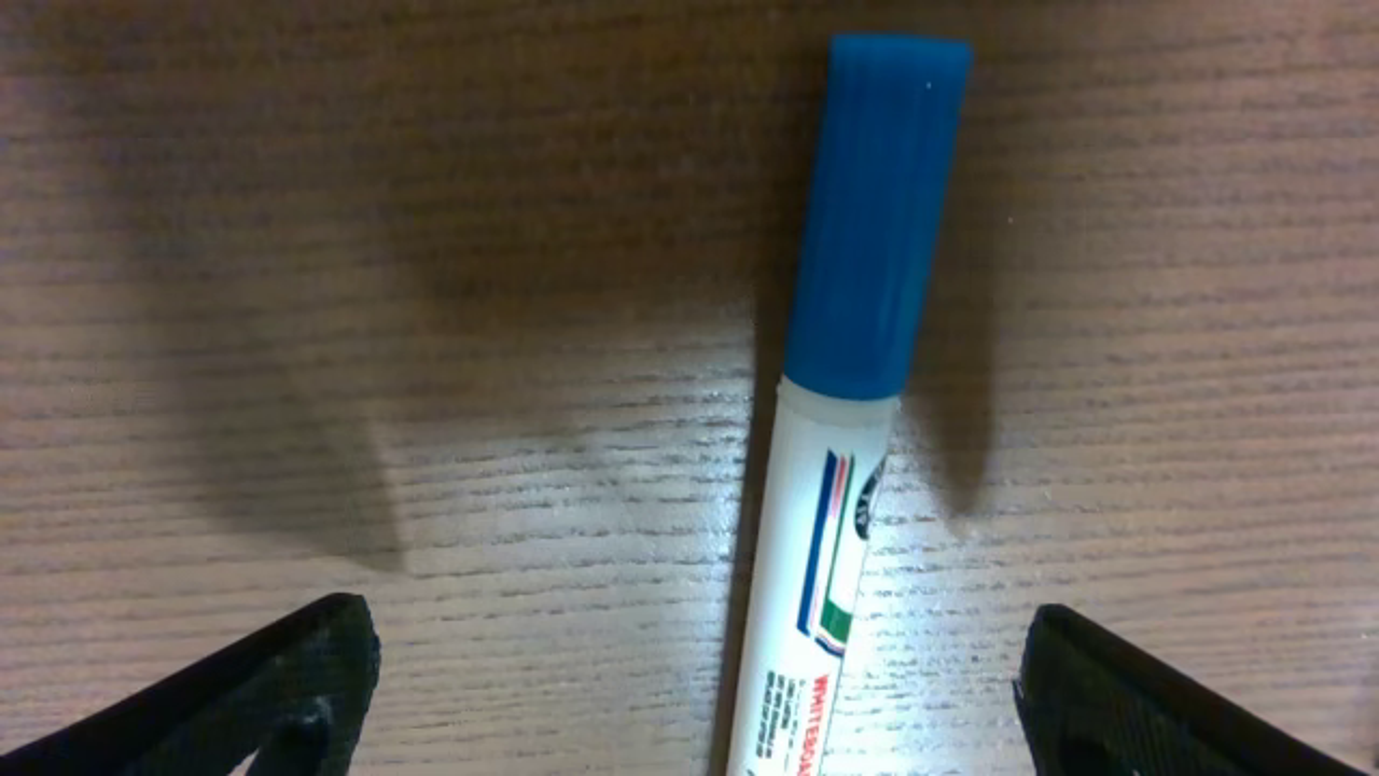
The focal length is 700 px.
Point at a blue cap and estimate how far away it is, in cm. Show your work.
Location: (897, 74)
Edge pixels: (809, 206), (937, 225)
Span in pixels = sqrt((937 - 809)^2 + (225 - 206)^2) = 129 px
True span: about 1.4 cm
Distance from the camera = focal length * true span / span in pixels = 700 * 1.4 / 129 = 7.6 cm
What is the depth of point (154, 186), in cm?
8.5
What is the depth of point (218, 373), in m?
0.097
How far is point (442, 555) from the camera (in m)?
0.111
